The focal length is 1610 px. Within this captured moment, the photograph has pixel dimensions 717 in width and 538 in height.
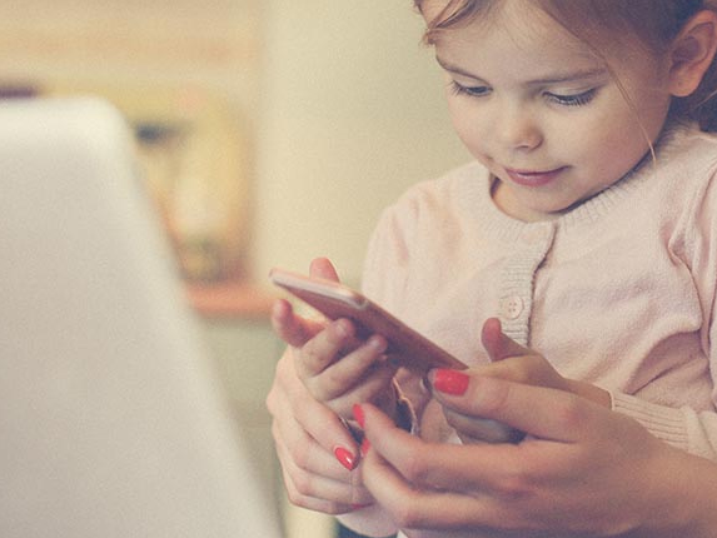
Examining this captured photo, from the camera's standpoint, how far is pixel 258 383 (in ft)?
10.1

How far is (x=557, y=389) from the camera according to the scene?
99 cm

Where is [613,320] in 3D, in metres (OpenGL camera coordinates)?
(0.19, -0.04, -1.22)

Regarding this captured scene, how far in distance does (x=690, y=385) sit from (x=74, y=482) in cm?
71

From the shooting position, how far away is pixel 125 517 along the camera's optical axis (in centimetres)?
59

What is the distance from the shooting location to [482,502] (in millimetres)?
931

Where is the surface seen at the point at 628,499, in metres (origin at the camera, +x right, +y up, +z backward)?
(0.16, -0.14, -0.95)

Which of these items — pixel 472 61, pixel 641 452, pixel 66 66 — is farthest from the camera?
pixel 66 66

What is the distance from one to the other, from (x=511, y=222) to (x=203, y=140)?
2.31m

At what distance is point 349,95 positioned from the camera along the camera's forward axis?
3687mm

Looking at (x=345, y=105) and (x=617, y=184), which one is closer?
(x=617, y=184)

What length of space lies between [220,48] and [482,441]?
279 cm

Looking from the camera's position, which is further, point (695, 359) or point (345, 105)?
point (345, 105)

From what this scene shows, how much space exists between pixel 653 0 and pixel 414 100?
2.49m

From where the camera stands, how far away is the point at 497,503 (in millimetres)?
930

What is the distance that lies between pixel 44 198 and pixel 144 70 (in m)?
3.15

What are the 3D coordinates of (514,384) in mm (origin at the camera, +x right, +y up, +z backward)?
(88, -65, -908)

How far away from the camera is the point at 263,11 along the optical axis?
367 centimetres

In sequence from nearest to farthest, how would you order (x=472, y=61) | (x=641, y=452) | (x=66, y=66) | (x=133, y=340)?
(x=133, y=340) < (x=641, y=452) < (x=472, y=61) < (x=66, y=66)

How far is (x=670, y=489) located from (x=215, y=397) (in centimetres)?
50

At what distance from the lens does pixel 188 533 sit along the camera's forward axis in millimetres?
564

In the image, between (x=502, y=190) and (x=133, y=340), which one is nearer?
(x=133, y=340)

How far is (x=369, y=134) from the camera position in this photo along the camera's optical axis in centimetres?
369
